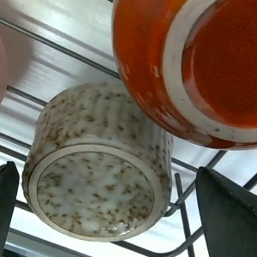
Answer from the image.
**Question:** How much distance separates the camera from the speckled beige cup near column 97, row 182 in inches?
**Answer:** 5.4 inches

**Question:** Jaw opening for the speckled beige cup near column 97, row 182 in inches?
**Answer:** 2.4 inches

